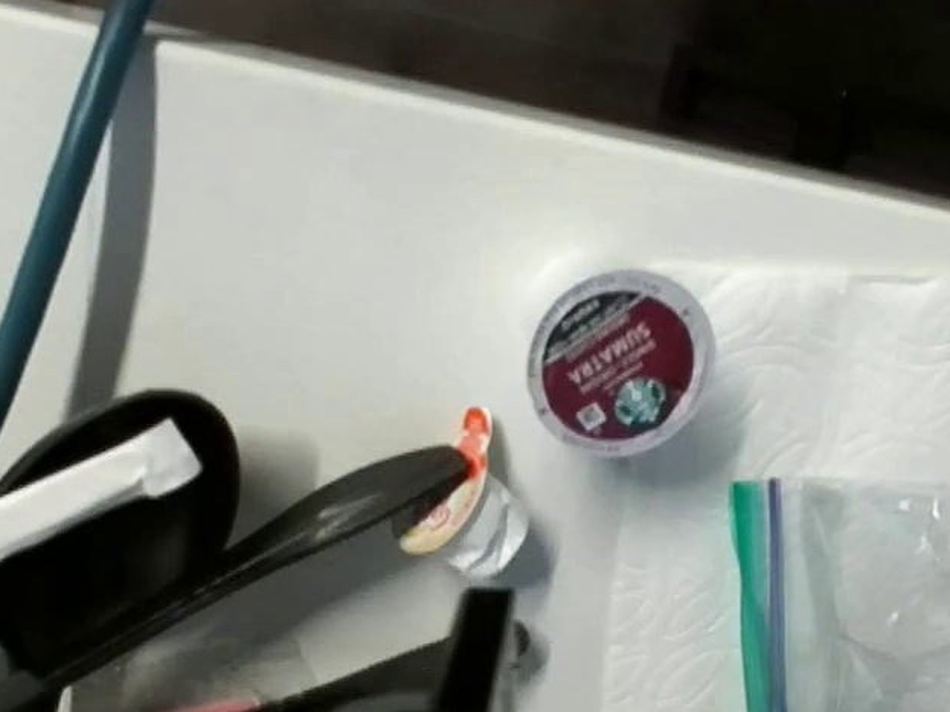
What would you say the width of the dark red lid is (inches)? Digits only.

1.9

Give me the direct distance from the table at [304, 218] to the dark red lid at [621, 363]. Give it in inches. Digits only.

3.6

From the camera, how far is the table (inches)? Digits only.

11.6

